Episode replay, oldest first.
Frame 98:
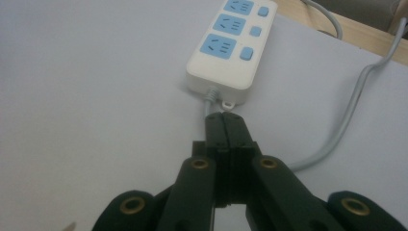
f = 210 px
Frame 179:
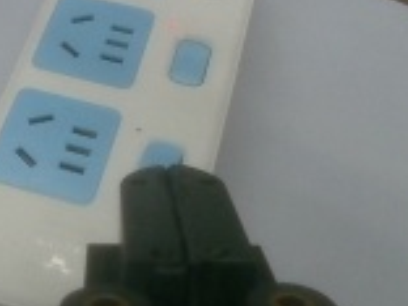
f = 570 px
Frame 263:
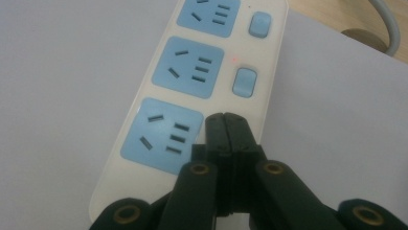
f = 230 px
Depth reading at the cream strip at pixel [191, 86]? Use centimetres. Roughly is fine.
13 cm
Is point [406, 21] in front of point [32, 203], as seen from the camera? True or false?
false
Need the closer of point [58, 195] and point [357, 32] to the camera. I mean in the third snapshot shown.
point [58, 195]
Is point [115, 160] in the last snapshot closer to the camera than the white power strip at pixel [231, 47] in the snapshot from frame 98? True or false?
true
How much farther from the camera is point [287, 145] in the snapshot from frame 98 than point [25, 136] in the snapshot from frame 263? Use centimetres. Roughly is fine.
6 cm
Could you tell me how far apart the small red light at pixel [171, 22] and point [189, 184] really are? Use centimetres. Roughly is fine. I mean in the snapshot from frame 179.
10 cm
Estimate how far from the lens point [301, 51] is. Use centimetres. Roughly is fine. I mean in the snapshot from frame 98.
28 cm
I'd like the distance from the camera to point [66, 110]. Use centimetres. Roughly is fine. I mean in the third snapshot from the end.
22 cm
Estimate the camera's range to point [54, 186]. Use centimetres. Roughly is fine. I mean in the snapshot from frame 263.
13 cm
